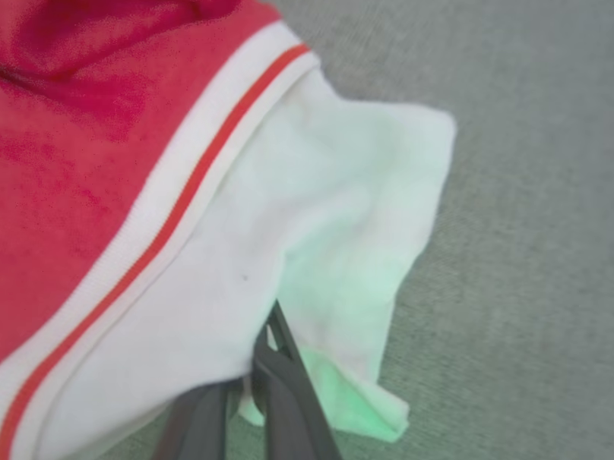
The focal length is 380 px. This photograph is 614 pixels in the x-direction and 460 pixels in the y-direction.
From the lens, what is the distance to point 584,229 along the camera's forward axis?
17.4cm

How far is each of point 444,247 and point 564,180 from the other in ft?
0.220

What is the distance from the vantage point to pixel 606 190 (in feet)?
0.599

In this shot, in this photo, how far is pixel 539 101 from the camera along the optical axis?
7.31 inches

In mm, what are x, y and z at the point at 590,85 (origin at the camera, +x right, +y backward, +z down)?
(132, -198, -68)

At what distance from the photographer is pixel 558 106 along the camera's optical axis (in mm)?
188

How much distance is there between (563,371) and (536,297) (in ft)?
0.095

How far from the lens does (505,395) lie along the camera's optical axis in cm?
14.8

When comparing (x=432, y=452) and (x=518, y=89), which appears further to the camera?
(x=518, y=89)

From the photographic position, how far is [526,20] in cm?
20.0

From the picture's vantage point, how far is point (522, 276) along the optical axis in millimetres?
159

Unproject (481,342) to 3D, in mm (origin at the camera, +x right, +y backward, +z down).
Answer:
(63, -149, 41)

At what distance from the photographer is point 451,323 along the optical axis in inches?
5.80

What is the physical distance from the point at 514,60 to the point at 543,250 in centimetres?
8.9

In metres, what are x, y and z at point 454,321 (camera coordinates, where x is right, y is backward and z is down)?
(0.053, -0.148, 0.034)

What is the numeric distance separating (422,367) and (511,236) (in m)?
0.064

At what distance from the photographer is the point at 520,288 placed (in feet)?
0.519

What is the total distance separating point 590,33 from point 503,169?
105mm
